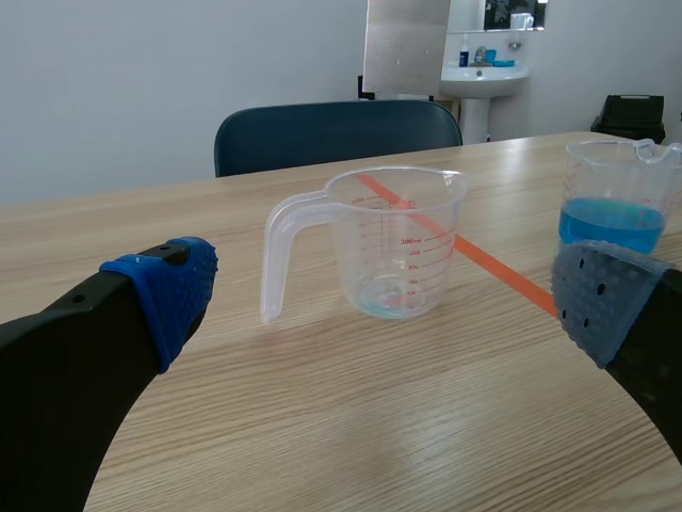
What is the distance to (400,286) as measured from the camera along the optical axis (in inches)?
10.66

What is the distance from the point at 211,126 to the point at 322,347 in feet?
4.746

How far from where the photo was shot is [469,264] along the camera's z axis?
361 millimetres

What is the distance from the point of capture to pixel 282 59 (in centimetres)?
160.5

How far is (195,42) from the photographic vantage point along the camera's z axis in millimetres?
1386

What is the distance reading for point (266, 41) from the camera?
1.536 metres

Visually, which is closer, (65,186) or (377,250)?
(377,250)

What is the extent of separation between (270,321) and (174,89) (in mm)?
1378

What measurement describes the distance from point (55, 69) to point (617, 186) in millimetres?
1481

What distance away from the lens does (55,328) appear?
0.064 m

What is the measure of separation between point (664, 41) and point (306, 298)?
9.538 ft

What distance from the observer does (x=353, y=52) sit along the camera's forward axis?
183.8 centimetres

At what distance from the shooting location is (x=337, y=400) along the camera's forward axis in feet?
0.750

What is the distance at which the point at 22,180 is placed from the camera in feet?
4.197

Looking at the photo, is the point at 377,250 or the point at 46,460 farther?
the point at 377,250

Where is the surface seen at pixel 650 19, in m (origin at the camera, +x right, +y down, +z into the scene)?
(1.625, -1.296, 2.208)

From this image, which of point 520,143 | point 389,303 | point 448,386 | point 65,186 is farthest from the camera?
point 65,186

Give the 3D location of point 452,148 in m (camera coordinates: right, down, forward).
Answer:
(0.189, -0.201, 0.734)

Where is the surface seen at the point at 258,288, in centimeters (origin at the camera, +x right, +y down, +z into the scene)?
(-6.9, 2.0, 33.5)

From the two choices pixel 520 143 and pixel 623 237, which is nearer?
pixel 623 237

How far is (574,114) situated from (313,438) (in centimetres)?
275.7

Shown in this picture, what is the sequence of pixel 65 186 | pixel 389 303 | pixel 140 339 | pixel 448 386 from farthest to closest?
pixel 65 186, pixel 389 303, pixel 448 386, pixel 140 339

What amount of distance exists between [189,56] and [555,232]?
138.8cm
